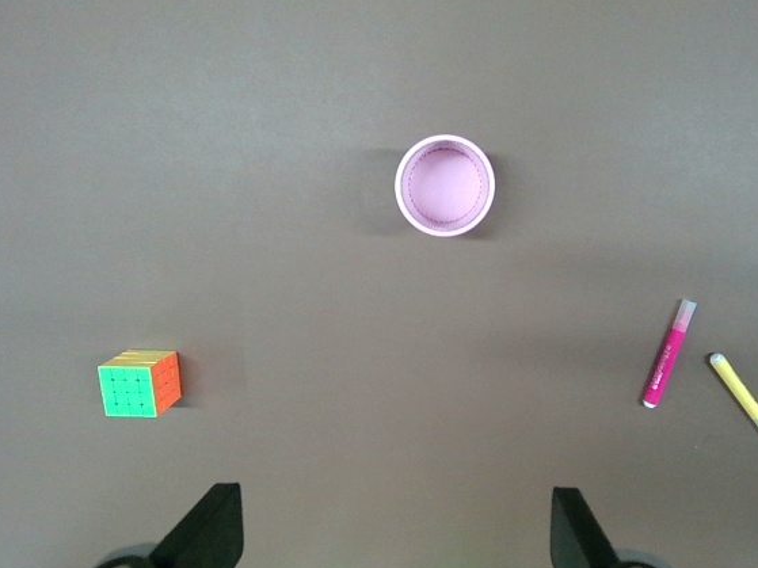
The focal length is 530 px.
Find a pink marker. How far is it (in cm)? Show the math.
Position in the image: (666, 353)
Opposite edges: (649, 407), (688, 301)
Size in the image = sqrt((688 - 649)^2 + (407 - 301)^2) = 113 px
Real size: about 13.2 cm
Distance = focal length * real size / size in the image = 530 * 13.2 / 113 = 61.9 cm
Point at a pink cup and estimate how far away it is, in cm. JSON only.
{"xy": [446, 185], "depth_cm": 56.5}
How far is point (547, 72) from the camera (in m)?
0.538
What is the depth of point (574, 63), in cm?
53.5
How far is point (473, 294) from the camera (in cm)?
59.9
